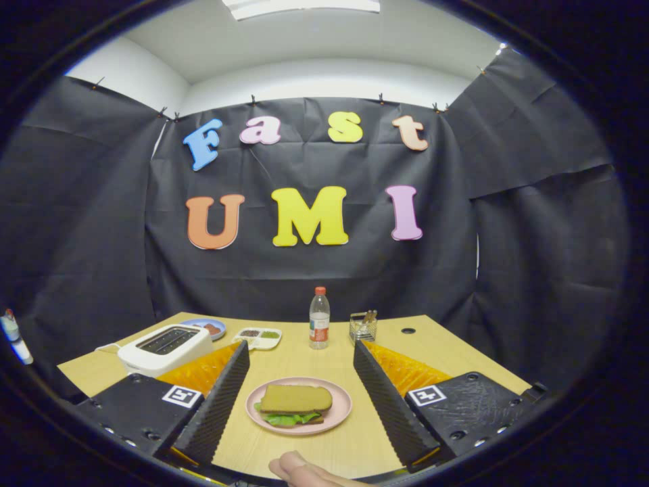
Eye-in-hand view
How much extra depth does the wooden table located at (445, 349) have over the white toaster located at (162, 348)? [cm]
26.5

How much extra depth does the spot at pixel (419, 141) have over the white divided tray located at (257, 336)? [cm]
39.5

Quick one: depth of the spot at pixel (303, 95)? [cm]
107.1

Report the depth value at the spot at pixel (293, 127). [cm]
105.6

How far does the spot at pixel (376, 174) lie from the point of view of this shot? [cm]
106.2

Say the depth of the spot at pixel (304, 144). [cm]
105.5

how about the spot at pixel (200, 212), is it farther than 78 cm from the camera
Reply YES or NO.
YES

